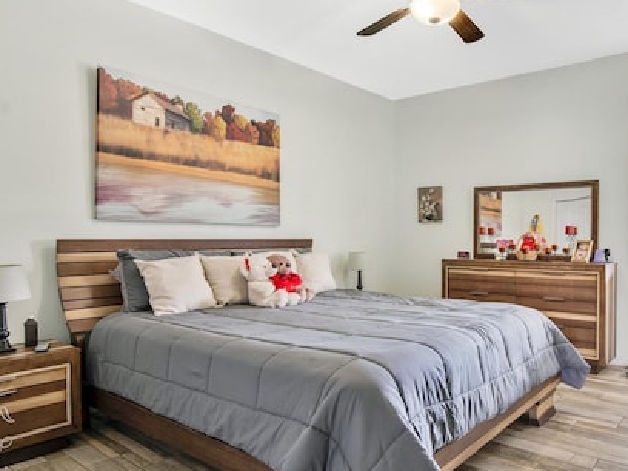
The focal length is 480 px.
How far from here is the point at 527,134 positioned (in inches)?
180

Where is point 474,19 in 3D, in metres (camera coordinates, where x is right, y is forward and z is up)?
(1.20, 3.42, 1.61)

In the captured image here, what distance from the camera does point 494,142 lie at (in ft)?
15.8

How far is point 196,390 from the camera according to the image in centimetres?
235

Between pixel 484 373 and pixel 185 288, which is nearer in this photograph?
pixel 484 373

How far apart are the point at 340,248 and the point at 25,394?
10.0 ft

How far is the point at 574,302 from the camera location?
3.86 m

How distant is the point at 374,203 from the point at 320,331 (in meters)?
3.24

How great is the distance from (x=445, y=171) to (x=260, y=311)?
3.01 m

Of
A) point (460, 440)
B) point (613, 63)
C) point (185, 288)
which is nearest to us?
point (460, 440)

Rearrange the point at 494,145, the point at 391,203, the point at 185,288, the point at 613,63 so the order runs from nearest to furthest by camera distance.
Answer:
the point at 185,288 → the point at 613,63 → the point at 494,145 → the point at 391,203

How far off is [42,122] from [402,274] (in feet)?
12.6

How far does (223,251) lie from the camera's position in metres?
3.89

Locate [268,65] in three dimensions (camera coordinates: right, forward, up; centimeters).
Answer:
(-39, 443, 154)

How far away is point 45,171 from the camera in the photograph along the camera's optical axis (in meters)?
3.24

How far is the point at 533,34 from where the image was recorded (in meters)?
3.61

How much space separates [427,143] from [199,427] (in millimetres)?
4109

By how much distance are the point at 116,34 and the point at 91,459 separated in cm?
269

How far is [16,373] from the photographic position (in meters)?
2.72

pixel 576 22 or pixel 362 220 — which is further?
pixel 362 220

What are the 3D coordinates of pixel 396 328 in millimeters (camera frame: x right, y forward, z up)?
(420, 2401, -467)

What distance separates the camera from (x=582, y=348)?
3.83m

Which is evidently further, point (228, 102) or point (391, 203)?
point (391, 203)
